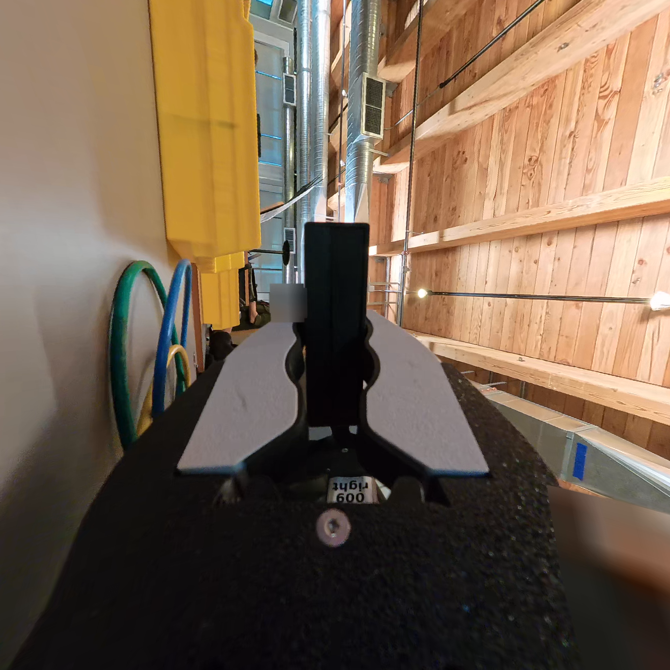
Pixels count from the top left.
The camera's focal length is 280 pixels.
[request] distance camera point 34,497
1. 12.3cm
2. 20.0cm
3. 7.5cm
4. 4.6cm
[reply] 3. 7.5cm
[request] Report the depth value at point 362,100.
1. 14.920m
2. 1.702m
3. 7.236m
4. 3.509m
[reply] 4. 3.509m
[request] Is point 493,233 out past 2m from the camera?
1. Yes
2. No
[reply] 1. Yes
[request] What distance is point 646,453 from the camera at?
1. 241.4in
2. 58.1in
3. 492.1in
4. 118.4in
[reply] 2. 58.1in
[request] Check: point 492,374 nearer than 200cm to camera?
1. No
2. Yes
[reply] 1. No
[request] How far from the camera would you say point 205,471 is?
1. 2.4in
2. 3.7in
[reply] 1. 2.4in
